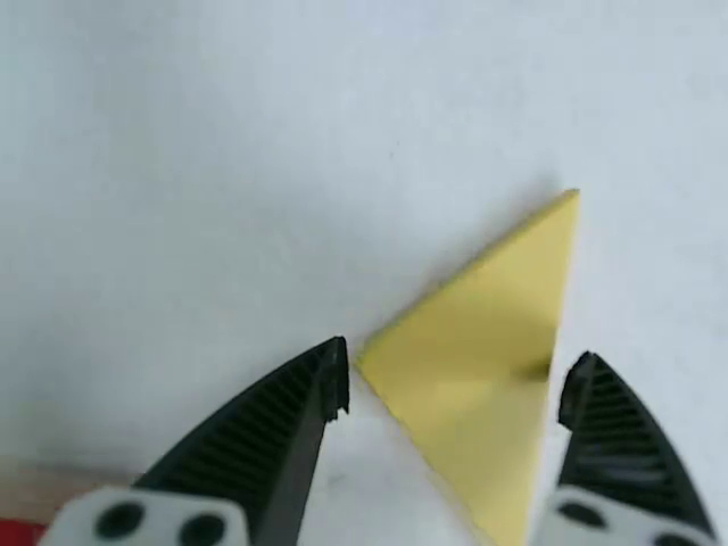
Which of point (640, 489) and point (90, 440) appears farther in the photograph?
point (90, 440)

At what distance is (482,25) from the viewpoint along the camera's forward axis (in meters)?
0.125

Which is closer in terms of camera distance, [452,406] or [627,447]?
[627,447]

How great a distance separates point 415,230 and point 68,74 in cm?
9.8

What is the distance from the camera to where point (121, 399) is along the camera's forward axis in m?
0.142

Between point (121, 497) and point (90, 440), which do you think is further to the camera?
point (90, 440)

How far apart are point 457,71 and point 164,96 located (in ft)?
0.245

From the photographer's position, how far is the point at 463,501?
138mm

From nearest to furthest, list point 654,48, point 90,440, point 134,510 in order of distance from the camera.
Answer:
point 134,510, point 654,48, point 90,440

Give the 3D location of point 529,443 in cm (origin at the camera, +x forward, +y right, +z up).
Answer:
(13.5, 4.0, -4.5)

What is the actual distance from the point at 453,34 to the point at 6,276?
134 millimetres

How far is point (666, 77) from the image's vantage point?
124 mm

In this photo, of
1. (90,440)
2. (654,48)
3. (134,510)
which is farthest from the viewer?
(90,440)

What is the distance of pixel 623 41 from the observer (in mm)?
124

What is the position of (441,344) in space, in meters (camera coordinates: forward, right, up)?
(0.134, 0.017, -0.018)

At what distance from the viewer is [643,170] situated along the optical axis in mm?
126

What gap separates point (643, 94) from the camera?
0.124m

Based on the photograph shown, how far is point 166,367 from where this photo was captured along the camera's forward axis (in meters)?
0.140

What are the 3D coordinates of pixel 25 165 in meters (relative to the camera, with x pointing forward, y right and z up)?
(0.136, -0.093, 0.029)

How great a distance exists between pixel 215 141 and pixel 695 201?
0.121 m

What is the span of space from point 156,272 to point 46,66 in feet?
0.197

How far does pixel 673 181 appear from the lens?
0.126 metres

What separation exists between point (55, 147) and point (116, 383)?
6.5 cm
